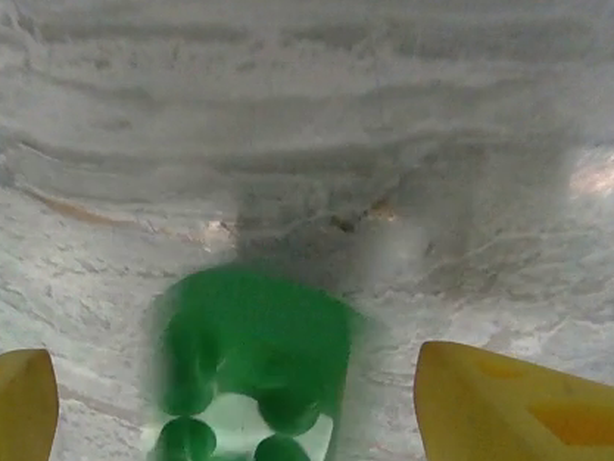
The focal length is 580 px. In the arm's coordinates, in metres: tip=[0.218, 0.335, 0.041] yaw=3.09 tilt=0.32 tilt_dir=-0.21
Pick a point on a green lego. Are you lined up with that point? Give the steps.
Green lego: at (251, 370)
Where the gripper would land: (236, 374)
Gap right in the picture ≈ 0.002 m
Gap up in the picture ≈ 0.002 m
Picture right, in the arm's axes = (cos(yaw), sin(yaw)) = (cos(3.09), sin(3.09)) = (-0.999, 0.052)
Picture up, in the arm's axes = (-sin(yaw), cos(yaw)) = (-0.052, -0.999)
Move = gap right × picture right + gap up × picture up = 0.002 × (-0.999, 0.052) + 0.002 × (-0.052, -0.999) = (-0.002, -0.002) m
Goal = tip + move = (0.218, 0.335) + (-0.002, -0.002) = (0.216, 0.333) m
Length of the move = √((-0.002)² + (-0.002)²) = 0.003 m
Lined up (within 0.02 m)? 0.003 < 0.02, so yes
